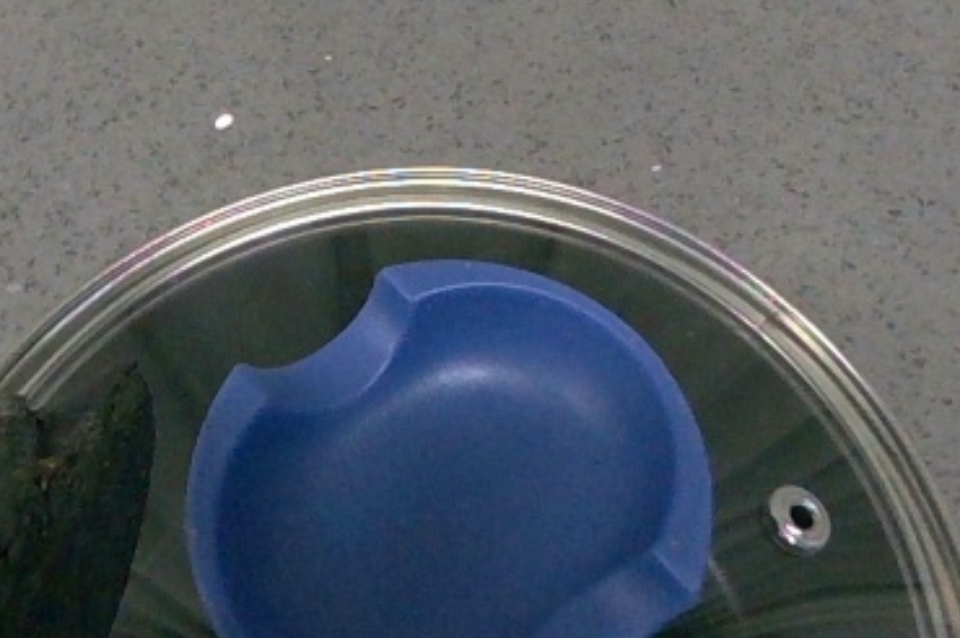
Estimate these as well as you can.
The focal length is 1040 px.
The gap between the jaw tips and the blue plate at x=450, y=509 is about 2.7 cm.
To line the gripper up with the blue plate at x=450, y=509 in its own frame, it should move 1.3 cm to the left and 2.1 cm down.
